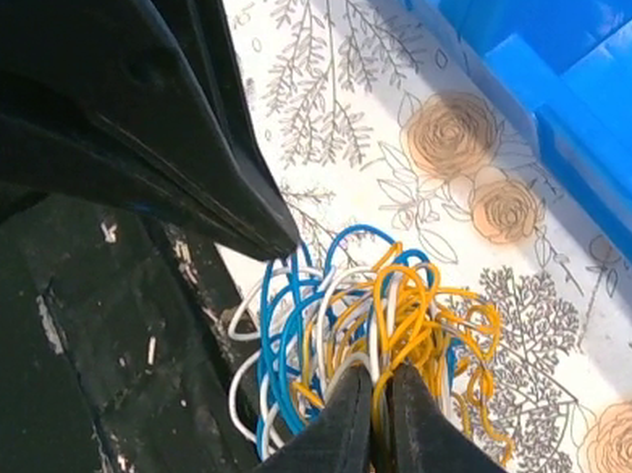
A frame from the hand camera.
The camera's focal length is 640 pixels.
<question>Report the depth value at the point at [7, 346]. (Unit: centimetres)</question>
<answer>32.0 cm or so.</answer>
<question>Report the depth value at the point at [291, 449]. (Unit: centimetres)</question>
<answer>9.1 cm or so.</answer>
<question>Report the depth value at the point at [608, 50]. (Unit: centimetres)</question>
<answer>25.1 cm or so.</answer>
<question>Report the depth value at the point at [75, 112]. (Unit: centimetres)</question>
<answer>11.4 cm or so.</answer>
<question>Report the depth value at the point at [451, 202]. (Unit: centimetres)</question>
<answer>26.1 cm or so.</answer>
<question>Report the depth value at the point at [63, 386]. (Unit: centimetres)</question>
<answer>30.3 cm or so.</answer>
